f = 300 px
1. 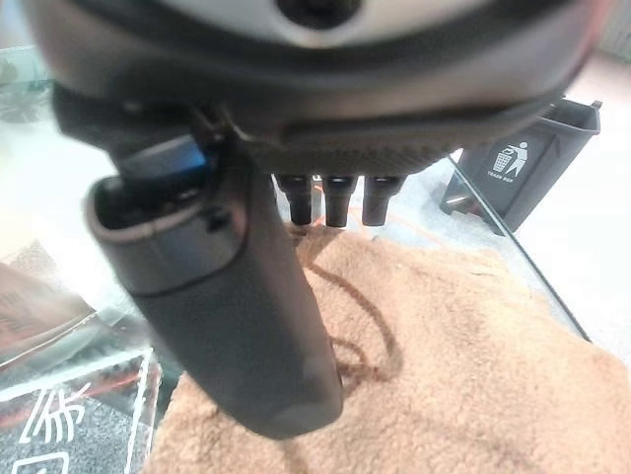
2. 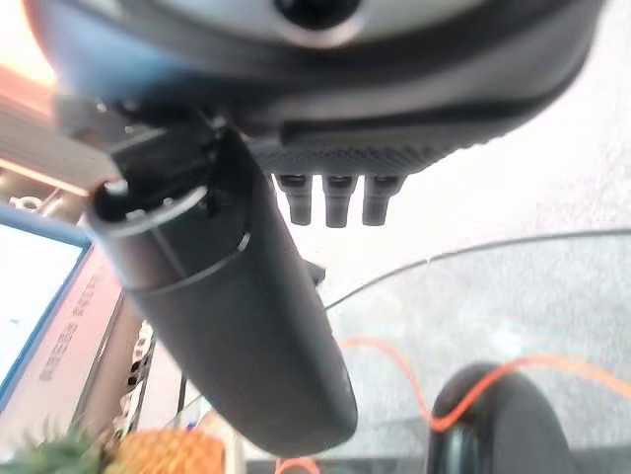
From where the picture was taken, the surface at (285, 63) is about 0.050 metres away.
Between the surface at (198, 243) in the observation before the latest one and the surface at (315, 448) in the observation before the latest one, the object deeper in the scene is the surface at (315, 448) in the observation before the latest one.
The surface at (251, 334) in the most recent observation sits 0.063 metres from the camera.
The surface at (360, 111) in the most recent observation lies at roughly 0.057 metres from the camera.
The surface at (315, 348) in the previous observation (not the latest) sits 0.093 metres from the camera.
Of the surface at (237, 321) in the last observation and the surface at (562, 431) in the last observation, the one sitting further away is the surface at (562, 431) in the last observation.
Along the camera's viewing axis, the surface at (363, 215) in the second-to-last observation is 0.143 metres out.
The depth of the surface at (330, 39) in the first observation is 0.045 metres.
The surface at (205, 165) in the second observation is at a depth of 0.054 metres.
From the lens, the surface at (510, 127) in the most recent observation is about 0.064 metres away.
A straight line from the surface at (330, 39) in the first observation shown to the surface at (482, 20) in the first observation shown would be 0.022 metres long.
